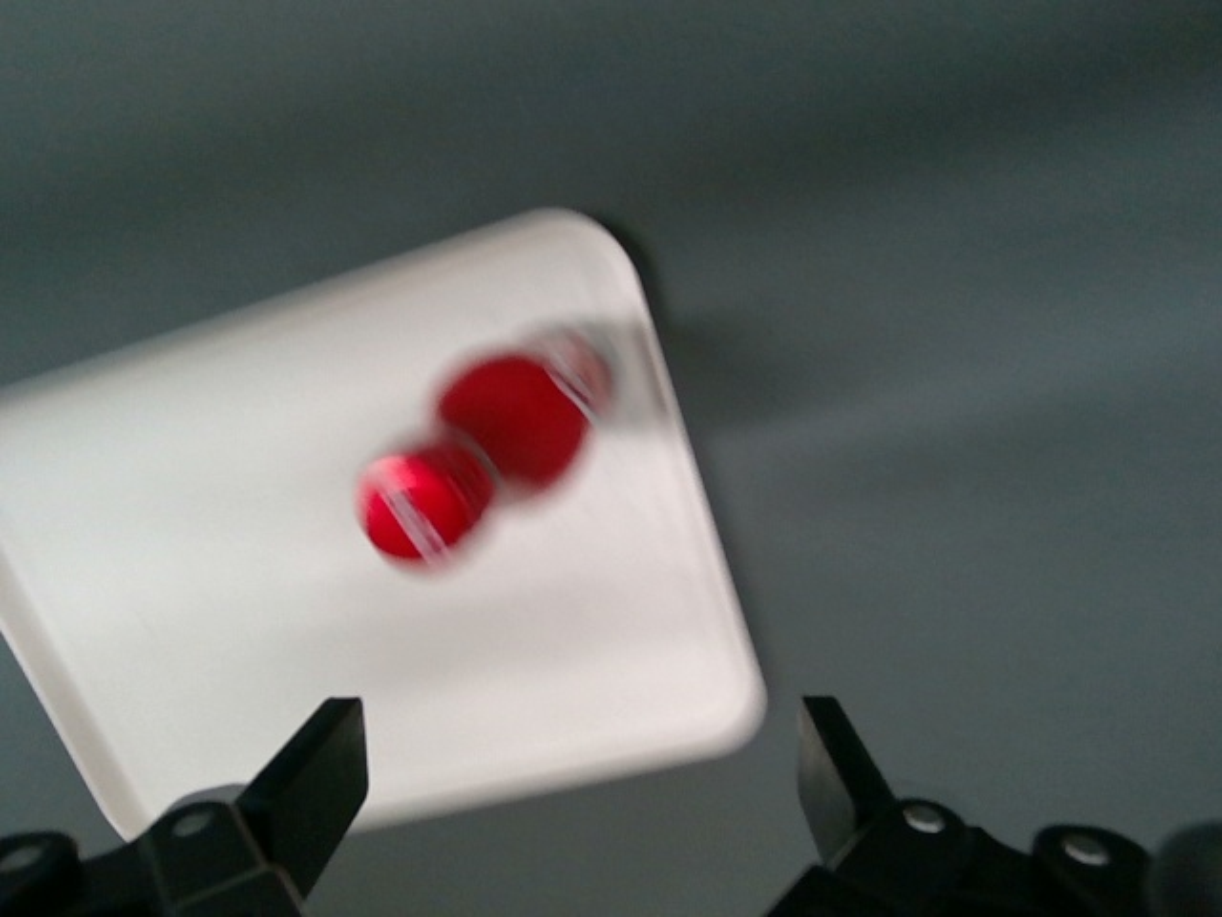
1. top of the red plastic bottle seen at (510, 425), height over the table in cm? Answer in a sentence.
Measured up from the table, the highest point of the red plastic bottle seen at (510, 425) is at 14.9 cm.
